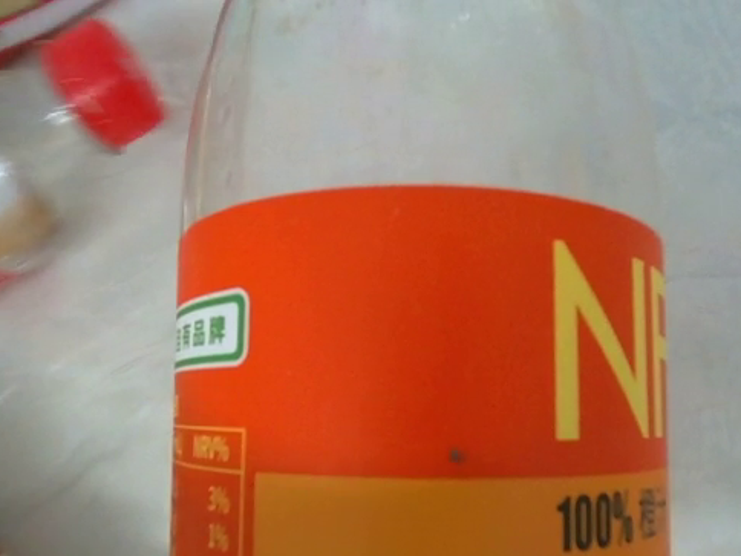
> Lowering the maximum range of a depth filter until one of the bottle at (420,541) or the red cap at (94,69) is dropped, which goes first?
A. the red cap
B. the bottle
A.
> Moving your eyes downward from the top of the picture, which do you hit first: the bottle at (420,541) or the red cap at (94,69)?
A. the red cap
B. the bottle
A.
